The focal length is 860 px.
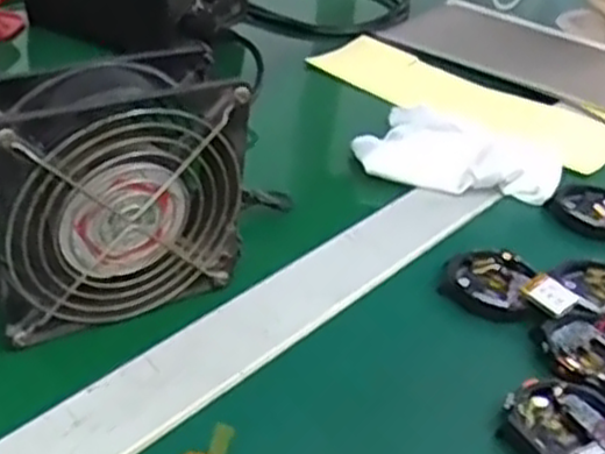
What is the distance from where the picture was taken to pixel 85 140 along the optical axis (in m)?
0.357

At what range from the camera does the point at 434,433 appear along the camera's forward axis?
1.283 feet

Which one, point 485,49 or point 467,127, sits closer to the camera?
point 467,127

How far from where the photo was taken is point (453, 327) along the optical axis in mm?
442

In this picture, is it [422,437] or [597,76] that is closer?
[422,437]

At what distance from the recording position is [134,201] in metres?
0.387

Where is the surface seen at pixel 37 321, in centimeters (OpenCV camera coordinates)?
(-12.2, 4.4, 39.3)

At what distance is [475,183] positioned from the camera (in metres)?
0.539

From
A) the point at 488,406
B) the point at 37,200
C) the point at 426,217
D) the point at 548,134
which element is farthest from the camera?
the point at 548,134

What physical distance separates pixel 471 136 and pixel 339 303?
18.2cm

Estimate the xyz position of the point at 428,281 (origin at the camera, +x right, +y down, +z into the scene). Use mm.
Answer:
(69, 29, 471)

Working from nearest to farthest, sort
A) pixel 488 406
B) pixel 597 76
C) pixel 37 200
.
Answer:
pixel 37 200, pixel 488 406, pixel 597 76

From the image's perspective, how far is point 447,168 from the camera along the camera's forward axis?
54.8 centimetres

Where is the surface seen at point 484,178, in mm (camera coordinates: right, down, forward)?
(113, -30, 539)

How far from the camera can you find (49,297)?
1.264 feet

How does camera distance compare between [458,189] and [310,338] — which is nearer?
[310,338]

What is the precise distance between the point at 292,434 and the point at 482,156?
0.251 meters

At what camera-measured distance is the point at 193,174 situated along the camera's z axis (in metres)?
0.399

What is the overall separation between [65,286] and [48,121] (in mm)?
81

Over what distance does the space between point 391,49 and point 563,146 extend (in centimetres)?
17.1

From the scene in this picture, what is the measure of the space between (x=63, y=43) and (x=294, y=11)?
1.642 feet

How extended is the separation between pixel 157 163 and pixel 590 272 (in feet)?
0.824

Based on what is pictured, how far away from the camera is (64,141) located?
35.2 cm
